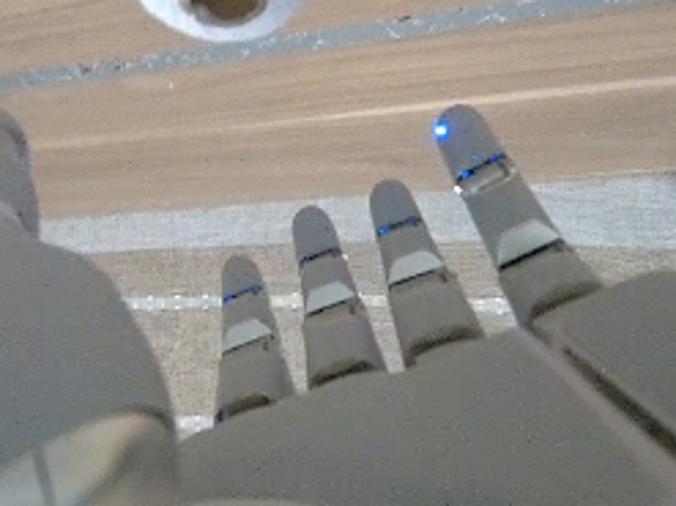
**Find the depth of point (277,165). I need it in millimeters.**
522 mm

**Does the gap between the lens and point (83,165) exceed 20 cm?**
Yep

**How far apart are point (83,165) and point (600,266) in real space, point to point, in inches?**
18.0 in

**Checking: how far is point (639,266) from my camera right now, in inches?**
22.6 in

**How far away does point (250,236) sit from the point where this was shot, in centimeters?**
60.9 cm

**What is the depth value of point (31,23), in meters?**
0.317 m

